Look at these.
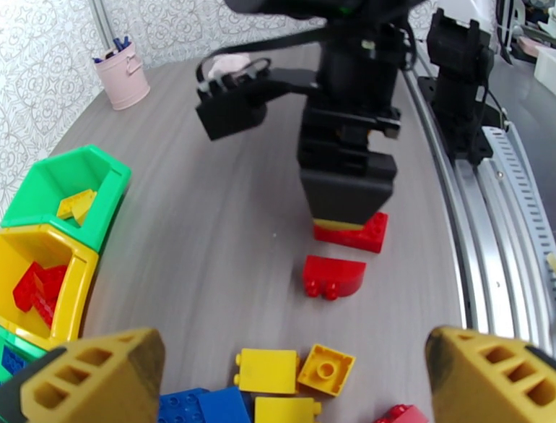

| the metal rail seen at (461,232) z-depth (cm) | 25.5 |
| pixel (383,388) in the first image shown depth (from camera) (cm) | 18.6 |
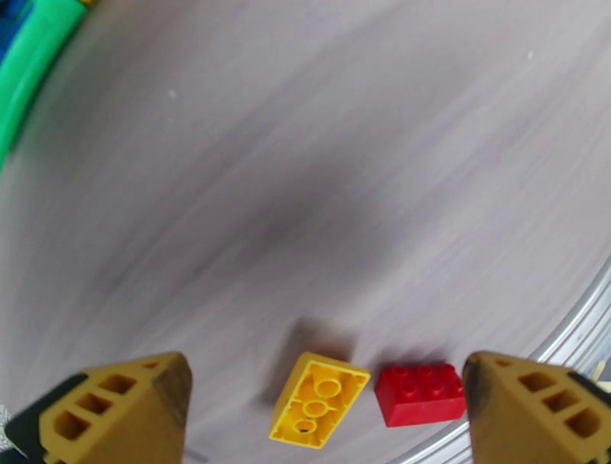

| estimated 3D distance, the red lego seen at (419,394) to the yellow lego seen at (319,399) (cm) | 5.1 |
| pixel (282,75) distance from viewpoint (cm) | 12.7 |
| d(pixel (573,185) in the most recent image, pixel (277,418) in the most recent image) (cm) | 21.7 |
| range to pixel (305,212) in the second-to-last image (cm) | 29.9 |
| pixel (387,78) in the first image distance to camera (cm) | 16.5 |
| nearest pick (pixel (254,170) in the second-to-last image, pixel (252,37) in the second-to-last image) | pixel (254,170) in the second-to-last image |
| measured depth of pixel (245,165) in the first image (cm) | 35.5 |
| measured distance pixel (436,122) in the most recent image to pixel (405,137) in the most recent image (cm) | 1.8 |
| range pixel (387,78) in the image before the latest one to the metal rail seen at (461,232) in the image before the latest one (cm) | 17.8 |
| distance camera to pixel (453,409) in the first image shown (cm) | 6.3 |
